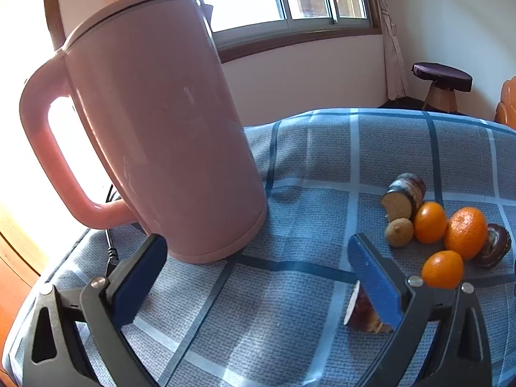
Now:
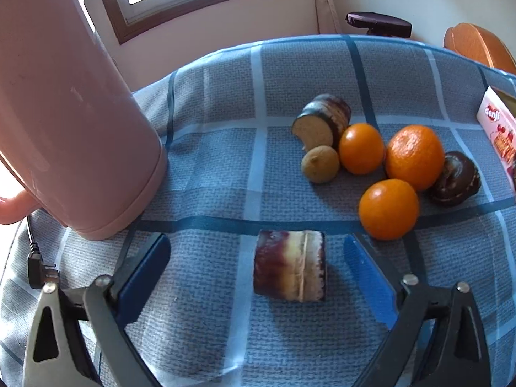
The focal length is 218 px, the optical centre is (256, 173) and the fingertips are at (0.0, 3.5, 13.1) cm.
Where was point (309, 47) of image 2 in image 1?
[398, 124]
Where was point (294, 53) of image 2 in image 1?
[385, 128]
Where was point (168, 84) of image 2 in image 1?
[272, 134]
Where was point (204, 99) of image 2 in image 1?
[306, 157]
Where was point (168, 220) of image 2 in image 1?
[270, 259]
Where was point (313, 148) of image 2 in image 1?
[396, 218]
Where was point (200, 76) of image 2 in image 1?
[304, 134]
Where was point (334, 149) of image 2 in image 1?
[411, 222]
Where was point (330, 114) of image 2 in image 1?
[412, 193]
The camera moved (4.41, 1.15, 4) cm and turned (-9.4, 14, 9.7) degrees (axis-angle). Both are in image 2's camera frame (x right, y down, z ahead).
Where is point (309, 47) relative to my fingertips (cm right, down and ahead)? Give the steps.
In image 1: (398, 124)
Lens distortion: too large to triangulate
Estimated depth ≈ 19.6 cm
Right of the camera ≈ 5.6 cm
Down from the camera ≈ -13.2 cm
Offset = (right, down, depth) - fingertips = (5.6, -13.2, 19.6) - (0.0, 3.5, 13.1) = (5.6, -16.7, 6.5) cm
Is that point where the fingertips would close? no
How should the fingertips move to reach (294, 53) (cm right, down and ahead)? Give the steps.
In image 1: (385, 128)
Lens distortion: too large to triangulate
Estimated depth ≈ 19.6 cm
Right of the camera ≈ 3.9 cm
Down from the camera ≈ -12.3 cm
Offset = (right, down, depth) - fingertips = (3.9, -12.3, 19.6) - (0.0, 3.5, 13.1) = (3.9, -15.8, 6.5) cm
Is that point where the fingertips would close? no
